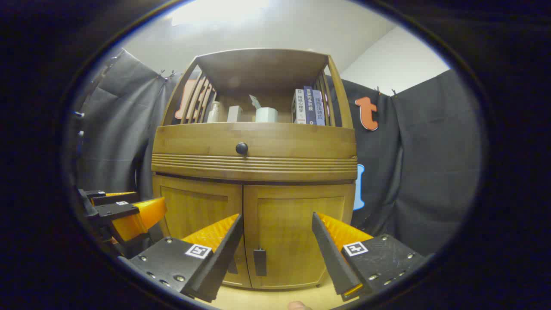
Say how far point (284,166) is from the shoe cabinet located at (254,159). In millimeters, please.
I'd say 64 millimeters.
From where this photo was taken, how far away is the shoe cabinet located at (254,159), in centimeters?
Looks like 28 centimeters.
